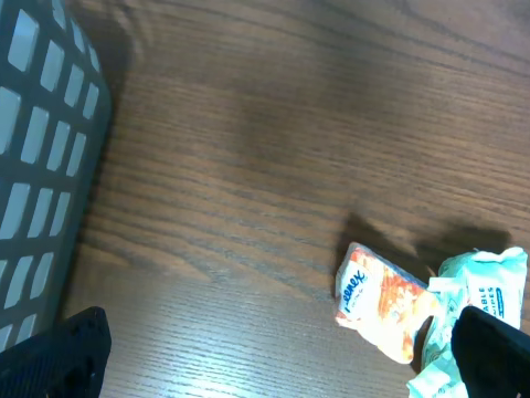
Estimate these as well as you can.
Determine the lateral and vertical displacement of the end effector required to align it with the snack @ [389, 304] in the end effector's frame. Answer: 66 millimetres right / 79 millimetres down
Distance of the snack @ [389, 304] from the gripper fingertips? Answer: 141 millimetres
